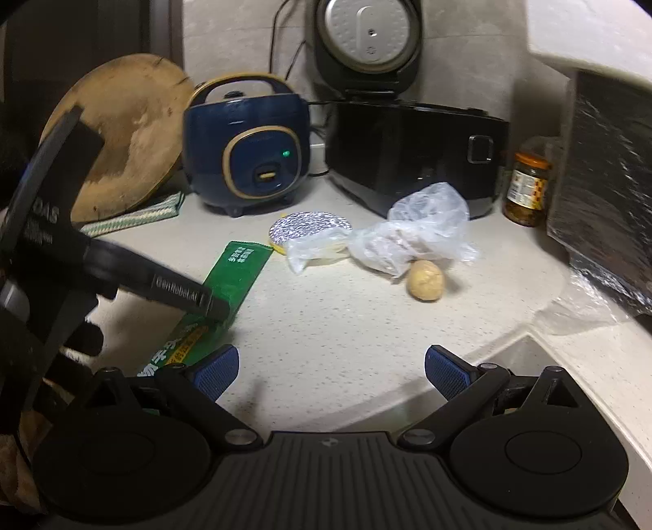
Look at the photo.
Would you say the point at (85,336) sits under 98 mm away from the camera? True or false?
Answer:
false
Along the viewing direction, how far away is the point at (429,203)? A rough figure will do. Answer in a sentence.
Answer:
The point at (429,203) appears at a camera distance of 340 mm.
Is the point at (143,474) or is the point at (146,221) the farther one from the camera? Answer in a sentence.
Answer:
Of the point at (143,474) and the point at (146,221), the more remote from the camera is the point at (146,221).
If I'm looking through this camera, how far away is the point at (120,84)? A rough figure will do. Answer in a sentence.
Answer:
The point at (120,84) is at a depth of 403 mm.
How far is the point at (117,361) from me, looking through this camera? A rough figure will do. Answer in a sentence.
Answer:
In this image, the depth of the point at (117,361) is roughly 222 mm.
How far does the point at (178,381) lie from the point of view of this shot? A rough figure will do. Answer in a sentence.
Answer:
The range from the camera to the point at (178,381) is 77 mm.
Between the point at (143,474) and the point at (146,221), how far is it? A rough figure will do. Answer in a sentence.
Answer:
The distance separating the point at (146,221) and the point at (143,474) is roughly 545 mm.
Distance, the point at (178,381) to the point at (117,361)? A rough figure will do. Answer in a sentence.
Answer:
The actual distance between the point at (178,381) and the point at (117,361) is close to 215 mm.
